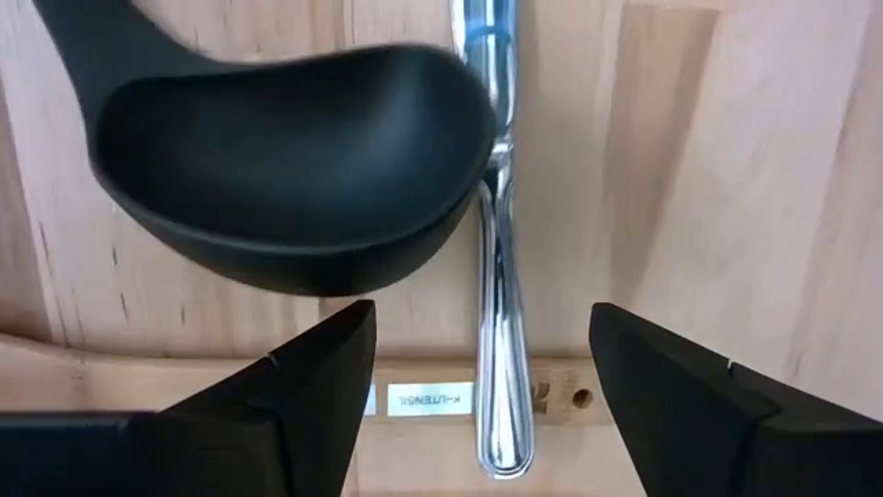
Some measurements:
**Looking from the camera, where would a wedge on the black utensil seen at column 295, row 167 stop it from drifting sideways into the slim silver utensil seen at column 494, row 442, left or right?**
right

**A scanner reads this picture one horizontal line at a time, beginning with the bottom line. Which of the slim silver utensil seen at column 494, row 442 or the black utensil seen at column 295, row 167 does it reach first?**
the slim silver utensil

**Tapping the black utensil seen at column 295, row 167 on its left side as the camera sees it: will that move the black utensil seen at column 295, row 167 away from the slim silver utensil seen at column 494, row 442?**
no

